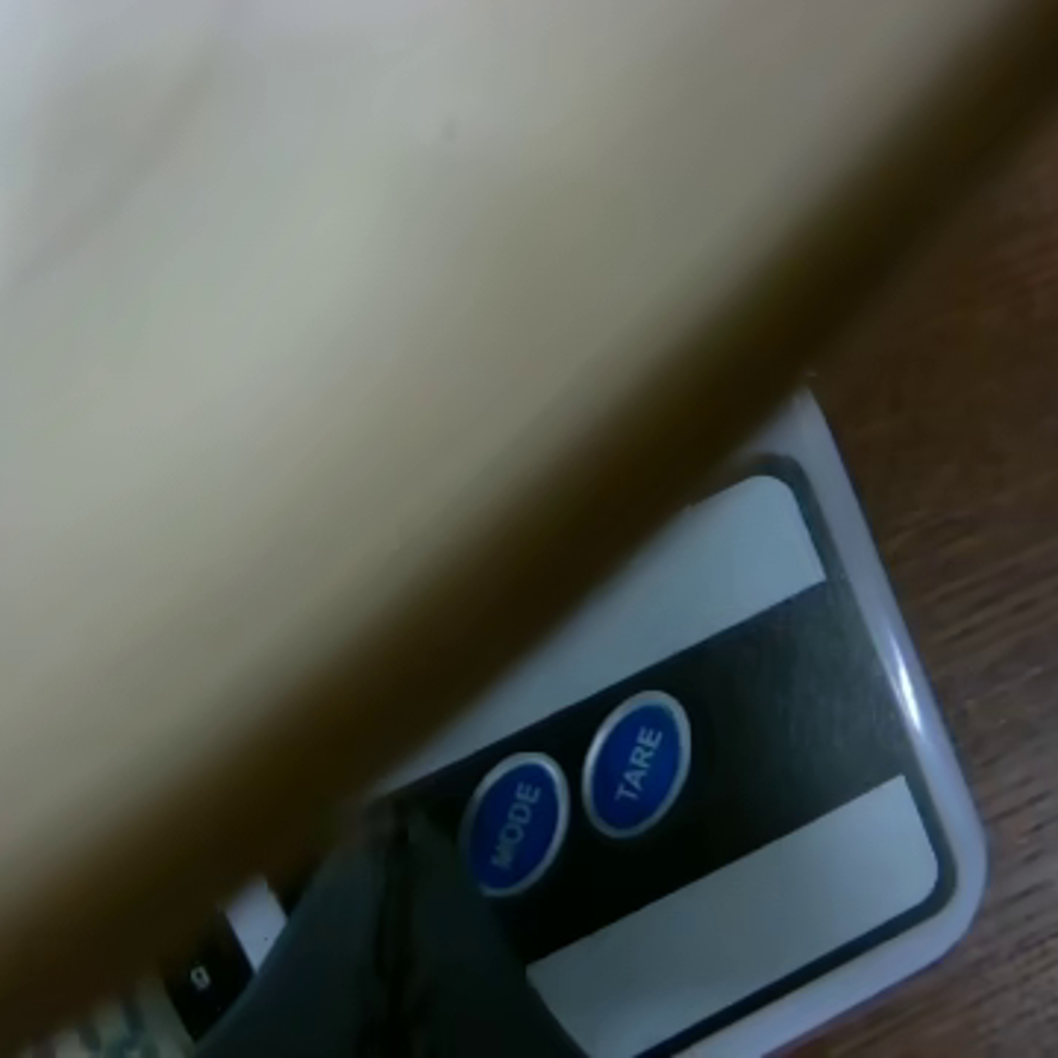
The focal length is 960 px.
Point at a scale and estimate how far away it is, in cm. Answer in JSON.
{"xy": [692, 792], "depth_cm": 10.3}
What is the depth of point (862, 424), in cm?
12.7
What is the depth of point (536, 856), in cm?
10.1
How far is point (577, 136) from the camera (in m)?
0.126
